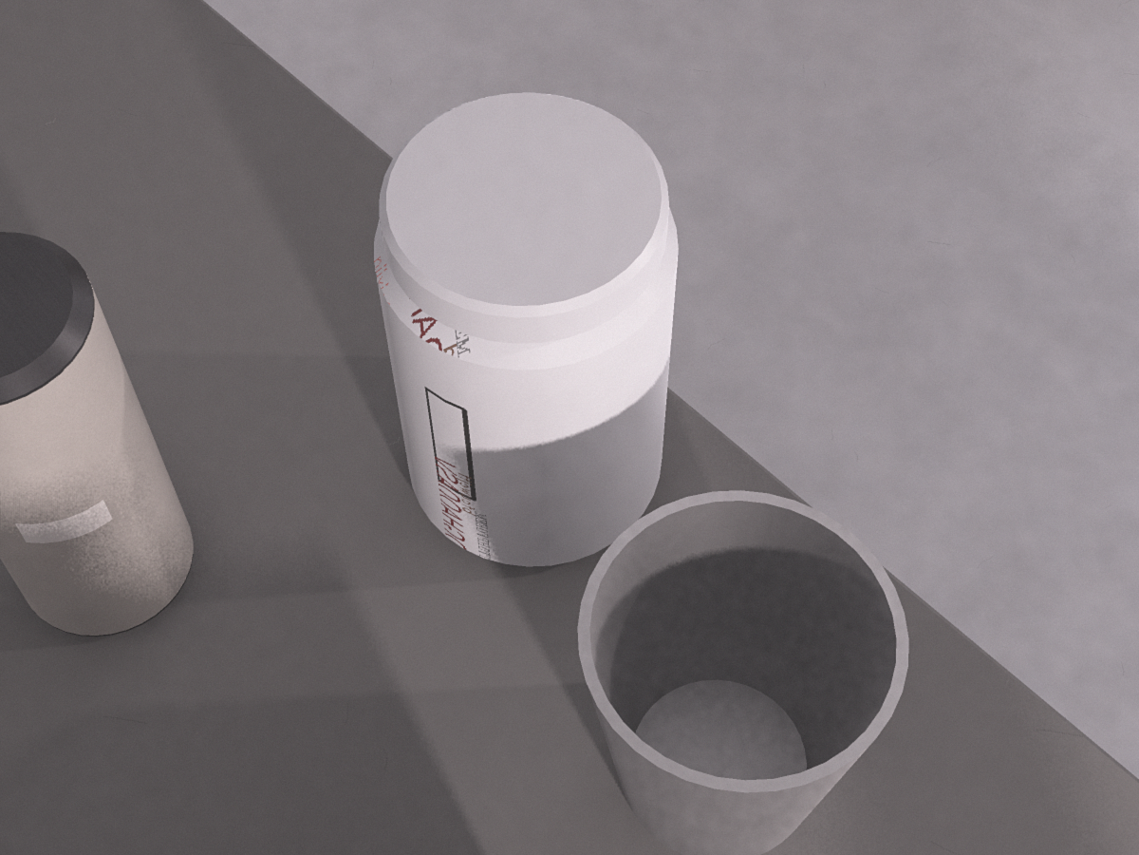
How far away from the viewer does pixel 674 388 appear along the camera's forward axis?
4.315ft

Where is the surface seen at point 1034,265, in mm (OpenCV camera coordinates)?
(380, -132, 1377)

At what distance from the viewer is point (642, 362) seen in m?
0.445

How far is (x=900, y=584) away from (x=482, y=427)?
0.149m

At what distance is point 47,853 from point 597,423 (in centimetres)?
19.7

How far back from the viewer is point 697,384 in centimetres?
131.7

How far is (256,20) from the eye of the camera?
5.024ft

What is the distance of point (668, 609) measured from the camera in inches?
18.11

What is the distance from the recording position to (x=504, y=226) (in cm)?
42.2

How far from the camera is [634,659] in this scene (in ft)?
1.519

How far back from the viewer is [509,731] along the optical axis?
49.1 centimetres

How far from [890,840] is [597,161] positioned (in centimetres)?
20.6

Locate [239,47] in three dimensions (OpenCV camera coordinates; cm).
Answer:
(-12.5, -14.4, 63.9)

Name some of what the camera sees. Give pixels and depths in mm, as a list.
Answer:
- jar [529,323]: 412 mm

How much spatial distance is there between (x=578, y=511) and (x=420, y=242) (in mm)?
107

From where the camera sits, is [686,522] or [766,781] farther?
[686,522]

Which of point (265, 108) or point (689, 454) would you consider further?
point (265, 108)
